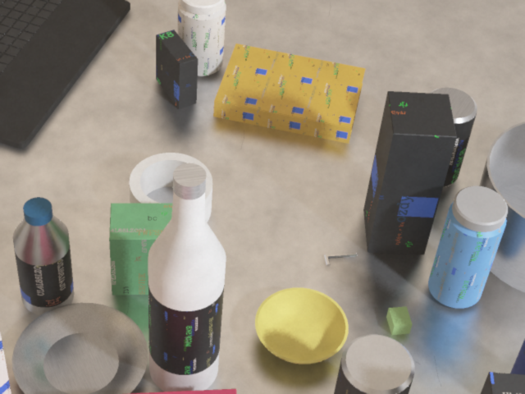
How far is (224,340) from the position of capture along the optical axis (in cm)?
120.9

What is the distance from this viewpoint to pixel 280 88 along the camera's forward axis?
147.3 cm

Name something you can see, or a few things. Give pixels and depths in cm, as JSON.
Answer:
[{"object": "block", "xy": [399, 320], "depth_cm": 122.4}, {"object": "bowl", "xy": [301, 325], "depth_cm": 122.6}]

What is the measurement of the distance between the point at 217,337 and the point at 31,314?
0.24 m

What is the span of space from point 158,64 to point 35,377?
513 millimetres

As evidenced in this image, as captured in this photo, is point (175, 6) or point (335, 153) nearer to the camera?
point (335, 153)

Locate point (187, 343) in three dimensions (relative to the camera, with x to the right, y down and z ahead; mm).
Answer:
(-76, 148, 1085)

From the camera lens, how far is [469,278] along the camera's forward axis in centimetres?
121.8

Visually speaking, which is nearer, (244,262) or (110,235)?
(110,235)

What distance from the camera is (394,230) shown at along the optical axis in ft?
4.21

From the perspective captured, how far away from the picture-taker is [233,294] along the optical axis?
1.26 m

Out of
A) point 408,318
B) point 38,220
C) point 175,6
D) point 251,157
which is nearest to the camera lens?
point 38,220

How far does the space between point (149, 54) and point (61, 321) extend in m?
0.49

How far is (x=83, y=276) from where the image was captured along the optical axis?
49.54 inches

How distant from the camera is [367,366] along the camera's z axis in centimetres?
106.5

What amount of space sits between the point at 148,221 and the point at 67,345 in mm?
163

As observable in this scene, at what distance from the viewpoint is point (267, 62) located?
1509mm

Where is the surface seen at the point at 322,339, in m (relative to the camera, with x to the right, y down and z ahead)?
(0.068, 0.161, 1.215)
